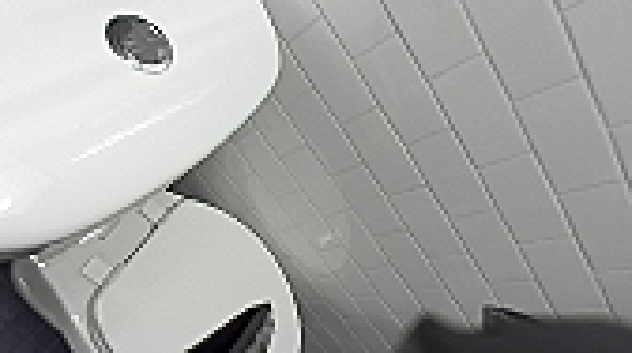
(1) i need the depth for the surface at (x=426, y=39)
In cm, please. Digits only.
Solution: 43.2
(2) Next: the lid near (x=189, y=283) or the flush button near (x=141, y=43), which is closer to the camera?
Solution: flush button
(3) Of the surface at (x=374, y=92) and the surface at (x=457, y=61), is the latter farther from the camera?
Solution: no
